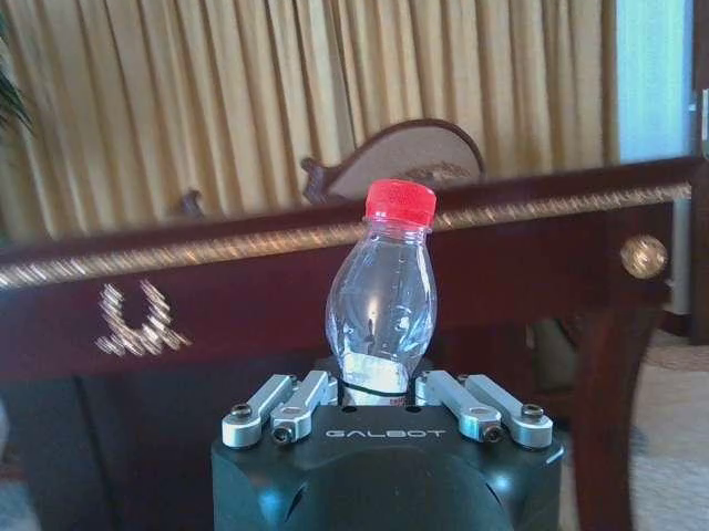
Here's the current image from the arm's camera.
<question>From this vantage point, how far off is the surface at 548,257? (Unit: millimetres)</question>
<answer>The depth is 455 mm.</answer>
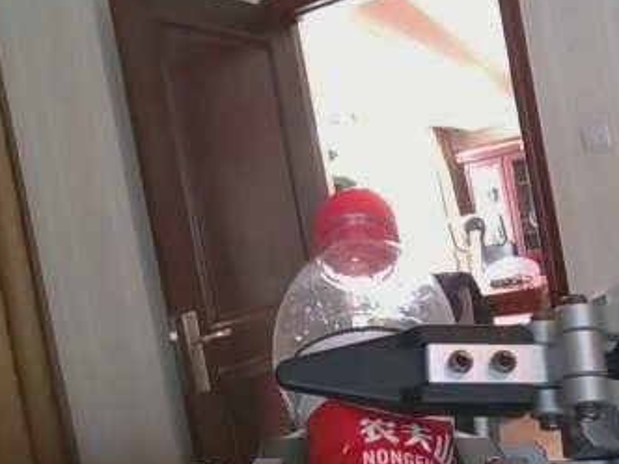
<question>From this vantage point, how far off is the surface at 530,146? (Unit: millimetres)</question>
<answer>The depth is 2385 mm.</answer>
